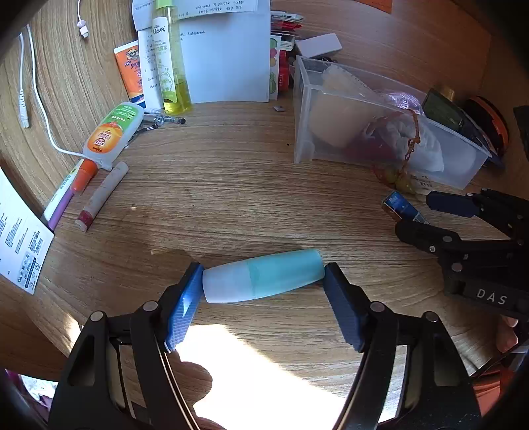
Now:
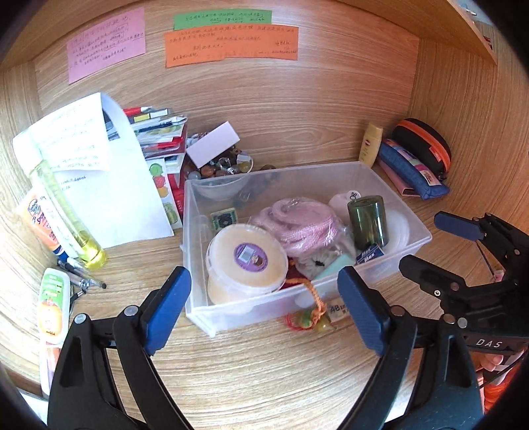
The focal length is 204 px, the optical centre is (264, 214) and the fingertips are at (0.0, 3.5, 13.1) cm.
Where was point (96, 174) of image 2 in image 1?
[220, 28]
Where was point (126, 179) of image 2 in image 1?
[246, 38]
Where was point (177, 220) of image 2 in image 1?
[274, 91]
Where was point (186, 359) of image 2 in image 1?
[259, 175]
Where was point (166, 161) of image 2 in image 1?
[281, 39]
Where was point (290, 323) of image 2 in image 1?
[376, 173]
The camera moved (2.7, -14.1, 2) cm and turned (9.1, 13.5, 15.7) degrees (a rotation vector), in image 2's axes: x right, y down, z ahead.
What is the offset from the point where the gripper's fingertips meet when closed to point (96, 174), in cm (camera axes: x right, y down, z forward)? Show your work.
Match in image 1: (220, 28)
Lens distortion: too large to triangulate
Estimated depth: about 17.4 cm
Right of the camera: about -19.7 cm
Down from the camera: about -4.6 cm
Offset = (right, down, depth) - fingertips = (-19.7, -4.6, 17.4) - (0.0, 3.5, 13.1) = (-19.7, -8.1, 4.3) cm
Would the fingertips close on that exact spot? no
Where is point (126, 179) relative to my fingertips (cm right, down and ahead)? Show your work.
Match in image 1: (246, 38)
Lens distortion: too large to triangulate
Estimated depth: about 19.1 cm
Right of the camera: about -15.8 cm
Down from the camera: about -3.9 cm
Offset = (right, down, depth) - fingertips = (-15.8, -3.9, 19.1) - (0.0, 3.5, 13.1) = (-15.8, -7.4, 6.0) cm
Would the fingertips close on that exact spot? no
